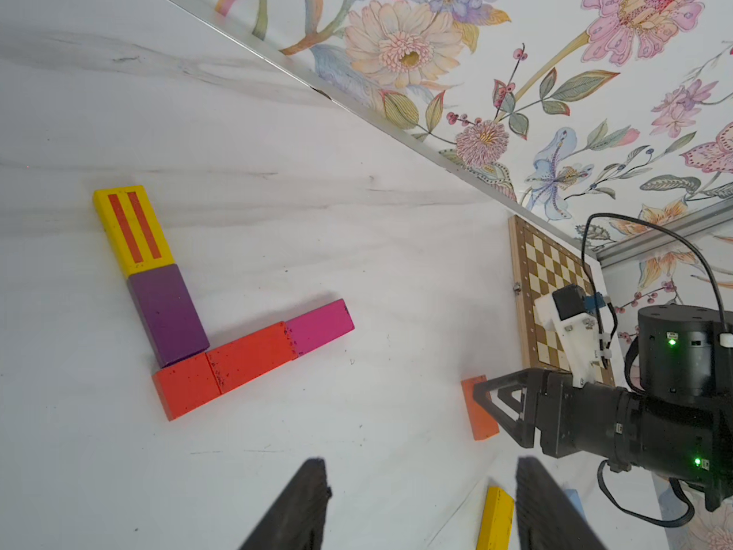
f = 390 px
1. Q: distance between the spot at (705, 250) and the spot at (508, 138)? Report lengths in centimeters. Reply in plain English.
Straight line: 48.9 centimetres.
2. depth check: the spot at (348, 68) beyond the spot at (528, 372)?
Yes
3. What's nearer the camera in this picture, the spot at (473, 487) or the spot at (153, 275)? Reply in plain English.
The spot at (153, 275), it seems.
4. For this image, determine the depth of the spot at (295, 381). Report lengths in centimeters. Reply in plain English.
The camera is 32.5 centimetres from the spot at (295, 381).
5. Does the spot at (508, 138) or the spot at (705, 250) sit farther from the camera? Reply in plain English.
The spot at (705, 250), I'd say.
